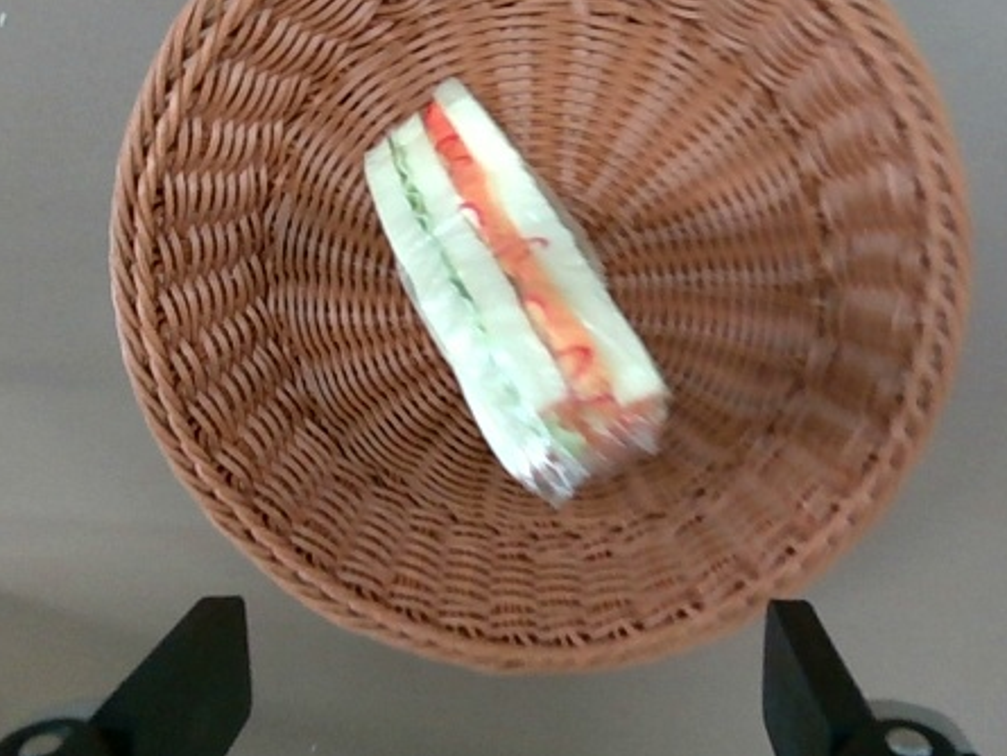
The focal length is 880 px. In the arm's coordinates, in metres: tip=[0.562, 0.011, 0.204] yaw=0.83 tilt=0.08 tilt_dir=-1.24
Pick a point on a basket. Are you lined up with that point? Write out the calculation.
Basket: at (691, 64)
Where the gripper would land: (541, 468)
Error right in the picture ≈ 0.048 m
Error up in the picture ≈ 0.108 m
Picture right, in the arm's axes = (cos(yaw), sin(yaw)) = (cos(0.83), sin(0.83)) = (0.675, 0.738)
Picture up, in the arm's axes = (-sin(yaw), cos(yaw)) = (-0.738, 0.675)
Move = error right * picture right + error up * picture up = 0.048 * (0.675, 0.738) + 0.108 * (-0.738, 0.675) = (-0.047, 0.108) m
New position = tip + move = (0.562, 0.011) + (-0.047, 0.108) = (0.515, 0.119) m
Length of the move = sqrt((-0.047)^2 + 0.108^2) = 0.118 m
Lined up (within 0.02 m)? 0.118 >= 0.02, so no
